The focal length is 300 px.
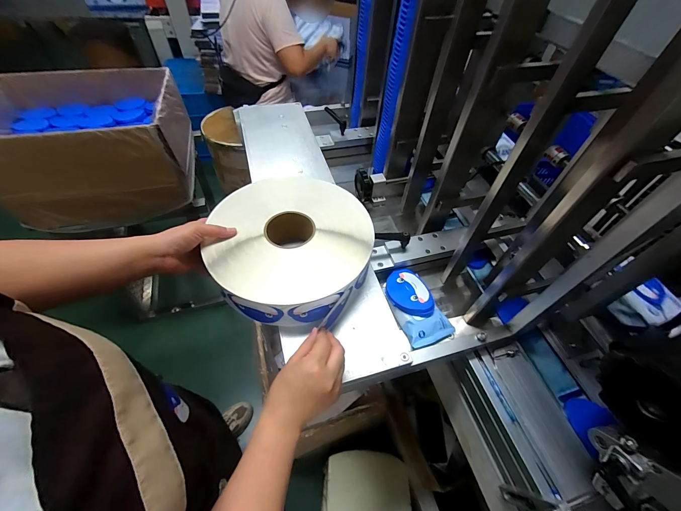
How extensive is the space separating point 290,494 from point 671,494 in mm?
1191

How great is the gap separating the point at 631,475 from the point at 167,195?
1.097 m

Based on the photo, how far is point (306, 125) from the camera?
79.6 cm

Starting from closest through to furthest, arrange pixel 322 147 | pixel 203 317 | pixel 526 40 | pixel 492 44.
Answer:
pixel 492 44 → pixel 526 40 → pixel 322 147 → pixel 203 317

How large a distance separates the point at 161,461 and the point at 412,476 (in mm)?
950

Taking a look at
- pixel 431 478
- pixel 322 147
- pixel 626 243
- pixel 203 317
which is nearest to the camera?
pixel 626 243

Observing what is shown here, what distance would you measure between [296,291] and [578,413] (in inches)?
18.03

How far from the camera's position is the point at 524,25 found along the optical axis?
39.2 centimetres

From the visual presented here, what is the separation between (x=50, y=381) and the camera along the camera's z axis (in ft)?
0.682

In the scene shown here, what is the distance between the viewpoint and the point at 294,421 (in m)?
0.340

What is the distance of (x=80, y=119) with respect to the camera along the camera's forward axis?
3.045ft

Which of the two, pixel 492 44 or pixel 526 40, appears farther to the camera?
pixel 526 40

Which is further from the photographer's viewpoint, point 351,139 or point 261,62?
point 261,62

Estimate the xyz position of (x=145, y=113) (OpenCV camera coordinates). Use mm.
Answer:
(-643, -469, 986)

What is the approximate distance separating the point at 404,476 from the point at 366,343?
76.1cm

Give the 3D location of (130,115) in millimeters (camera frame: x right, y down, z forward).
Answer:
(-685, -455, 974)

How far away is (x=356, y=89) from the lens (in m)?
0.819

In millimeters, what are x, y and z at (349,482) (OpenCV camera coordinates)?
(28, 713, 941)

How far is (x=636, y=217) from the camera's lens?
0.960ft

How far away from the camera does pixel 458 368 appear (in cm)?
52.4

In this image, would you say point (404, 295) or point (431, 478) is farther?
point (431, 478)

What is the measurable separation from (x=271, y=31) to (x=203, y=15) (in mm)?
637

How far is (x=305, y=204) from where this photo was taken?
516mm
